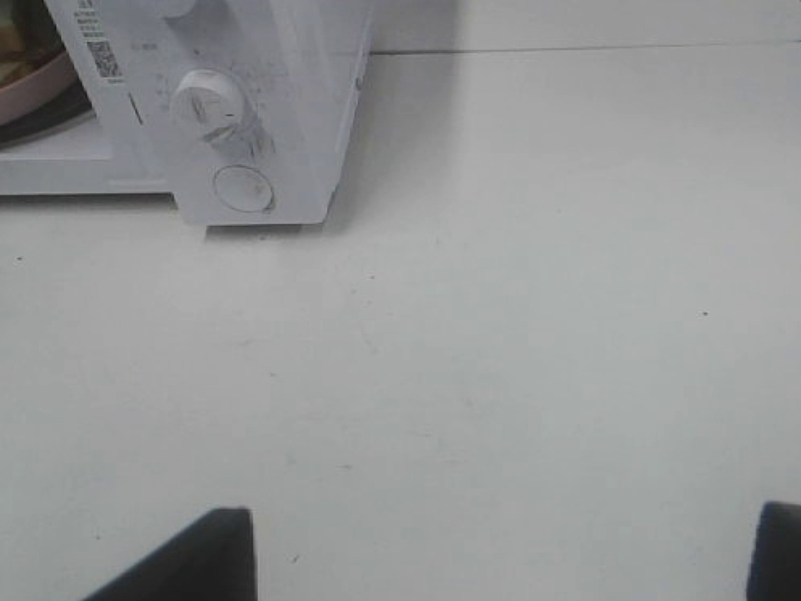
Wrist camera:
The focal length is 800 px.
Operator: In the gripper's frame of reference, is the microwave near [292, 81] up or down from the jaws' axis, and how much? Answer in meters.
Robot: In the gripper frame, the microwave near [292, 81]'s up/down displacement from the approach line is 0.053 meters up.
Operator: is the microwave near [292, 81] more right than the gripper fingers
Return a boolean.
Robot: False
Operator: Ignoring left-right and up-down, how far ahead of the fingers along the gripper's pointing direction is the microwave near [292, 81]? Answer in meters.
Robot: The remaining forward travel before the fingers are even with the microwave near [292, 81] is 0.374 meters.
